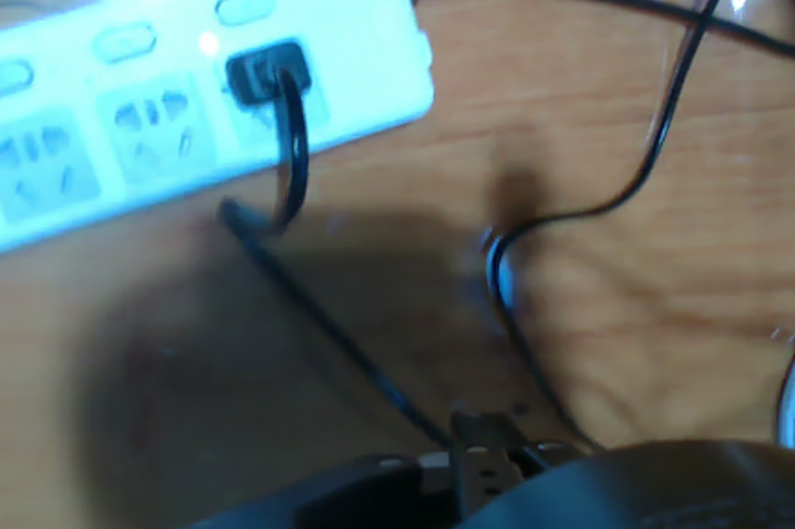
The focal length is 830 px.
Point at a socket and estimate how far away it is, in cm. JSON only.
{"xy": [30, 149], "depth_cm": 28.0}
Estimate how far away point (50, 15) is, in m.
0.304
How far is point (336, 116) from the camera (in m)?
0.296
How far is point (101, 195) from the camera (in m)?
0.288
